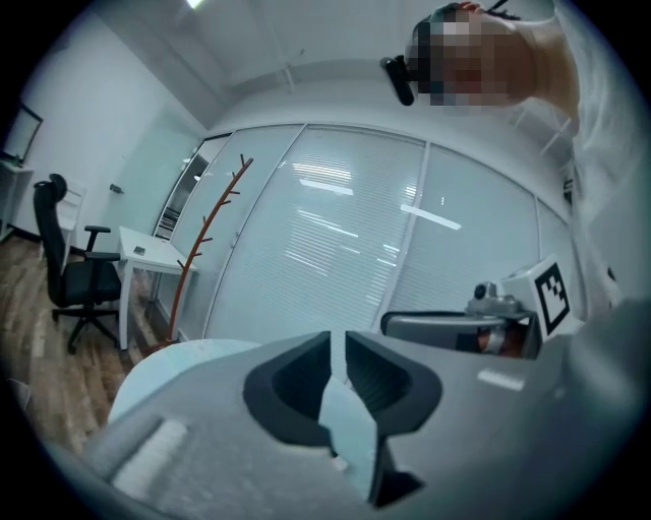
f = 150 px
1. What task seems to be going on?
Someone seems to be using a hand-held gripper to handle something in an office.
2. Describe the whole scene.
A wide fisheye view shows a bright office with glass partitions, blinds and a wooden floor. A black office chair, a white desk and a reddish-brown coat stand are on the left. A person in white with a device on their head leans in at the upper right, and dark gripper jaws are in the foreground.
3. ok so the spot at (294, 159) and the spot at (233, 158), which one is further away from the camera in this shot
spot at (233, 158)
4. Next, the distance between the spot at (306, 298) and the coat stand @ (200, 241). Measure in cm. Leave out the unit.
79.4
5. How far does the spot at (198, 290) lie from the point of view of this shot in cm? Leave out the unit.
103.5
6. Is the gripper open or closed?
Slightly open
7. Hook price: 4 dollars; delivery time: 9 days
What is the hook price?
4 dollars
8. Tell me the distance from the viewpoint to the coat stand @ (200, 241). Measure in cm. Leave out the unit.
84.4
